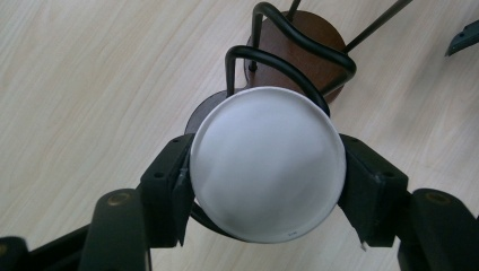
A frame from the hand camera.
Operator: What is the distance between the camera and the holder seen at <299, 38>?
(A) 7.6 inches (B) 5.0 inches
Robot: (B)
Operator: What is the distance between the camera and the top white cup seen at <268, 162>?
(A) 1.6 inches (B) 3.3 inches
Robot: (B)
